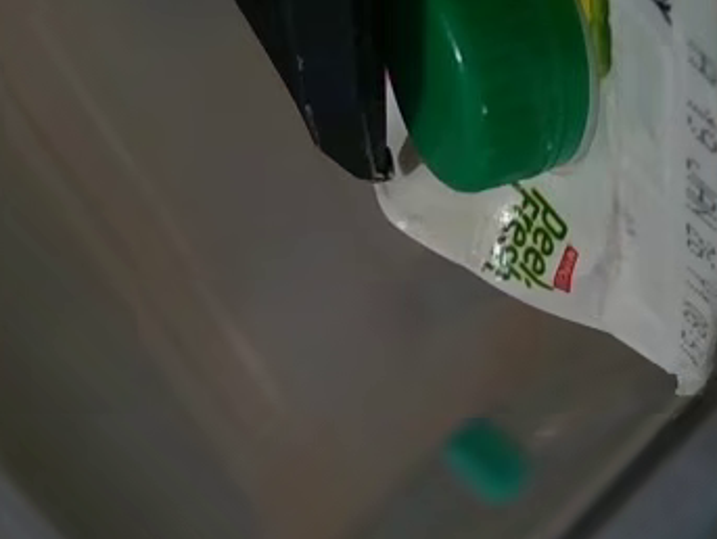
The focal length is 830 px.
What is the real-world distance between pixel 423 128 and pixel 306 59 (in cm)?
1.5

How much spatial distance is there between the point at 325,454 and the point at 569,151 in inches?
11.39

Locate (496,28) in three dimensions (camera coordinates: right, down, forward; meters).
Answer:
(0.012, -0.022, 0.074)

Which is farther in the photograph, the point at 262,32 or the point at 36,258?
the point at 36,258

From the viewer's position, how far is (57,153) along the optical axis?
0.286 m

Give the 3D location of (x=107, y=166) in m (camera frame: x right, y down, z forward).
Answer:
(-0.087, -0.036, 0.295)

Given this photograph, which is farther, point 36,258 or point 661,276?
point 36,258

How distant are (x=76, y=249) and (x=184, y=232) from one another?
0.039 meters

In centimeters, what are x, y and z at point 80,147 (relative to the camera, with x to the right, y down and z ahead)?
(-9.5, -4.1, 29.0)

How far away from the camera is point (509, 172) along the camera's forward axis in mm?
85

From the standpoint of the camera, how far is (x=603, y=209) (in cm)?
9.2

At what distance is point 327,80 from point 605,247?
37 mm

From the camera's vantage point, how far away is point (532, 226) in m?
0.104

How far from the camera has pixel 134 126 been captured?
0.299 metres

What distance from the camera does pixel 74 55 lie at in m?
0.285

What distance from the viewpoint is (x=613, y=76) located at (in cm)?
7.6

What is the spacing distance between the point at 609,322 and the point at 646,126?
35mm

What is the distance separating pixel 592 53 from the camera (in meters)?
0.078

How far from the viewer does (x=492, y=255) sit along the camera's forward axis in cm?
11.1

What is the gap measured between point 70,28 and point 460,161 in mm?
237
